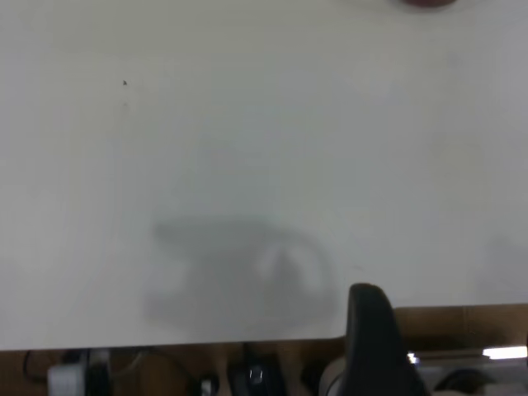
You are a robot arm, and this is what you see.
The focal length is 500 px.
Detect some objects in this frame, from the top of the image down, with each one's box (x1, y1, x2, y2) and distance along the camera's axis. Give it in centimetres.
black cable: [243, 342, 257, 363], 123.3 cm
black power adapter: [228, 344, 286, 396], 122.8 cm
black cable: [147, 347, 199, 385], 123.1 cm

